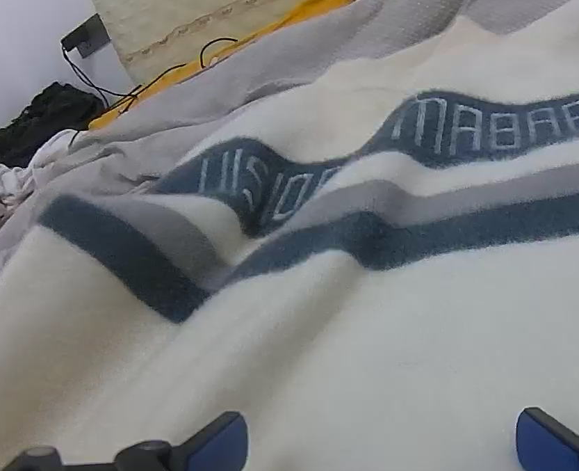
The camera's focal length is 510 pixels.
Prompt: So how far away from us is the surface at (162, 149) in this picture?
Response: 26.1 in

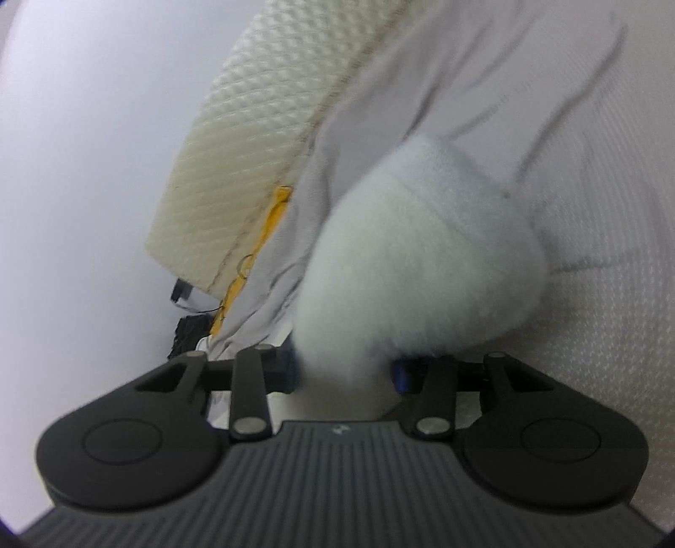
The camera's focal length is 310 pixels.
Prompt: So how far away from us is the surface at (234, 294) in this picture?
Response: 39.9 in

